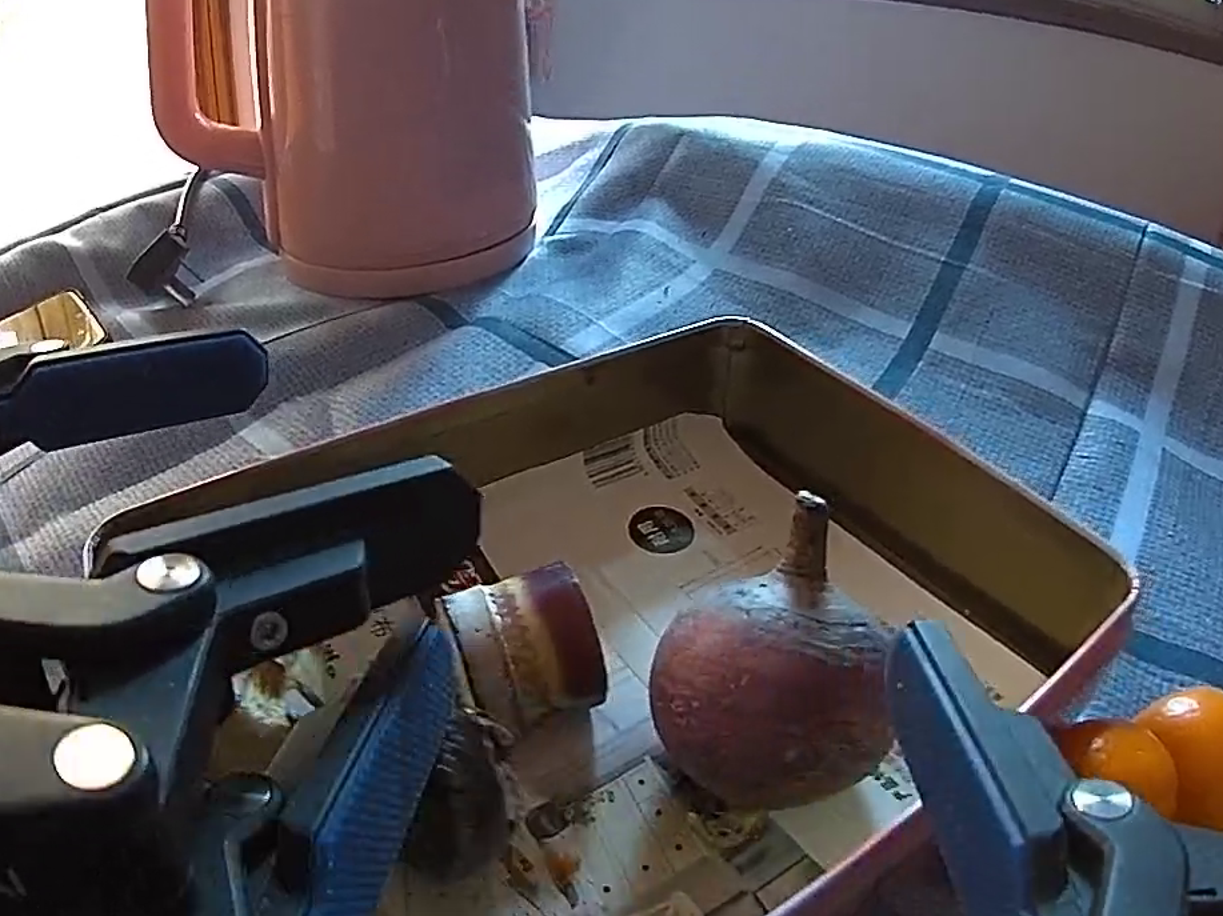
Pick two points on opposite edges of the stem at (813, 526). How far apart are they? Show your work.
Physical size ≈ 1.6 cm
Edges: (801, 577), (820, 499)
Size in the image = sqrt((820 - 801)^2 + (577 - 499)^2) = 80 px
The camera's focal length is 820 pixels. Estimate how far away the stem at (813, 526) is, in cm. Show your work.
Depth = focal length * physical size / size in the image = 820 * 1.6 / 80 = 16.4 cm
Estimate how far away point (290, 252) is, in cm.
36.6
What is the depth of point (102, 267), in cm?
35.0
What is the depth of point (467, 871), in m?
0.143
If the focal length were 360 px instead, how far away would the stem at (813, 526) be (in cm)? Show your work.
Depth = focal length * physical size / size in the image = 360 * 1.6 / 80 = 7.2 cm
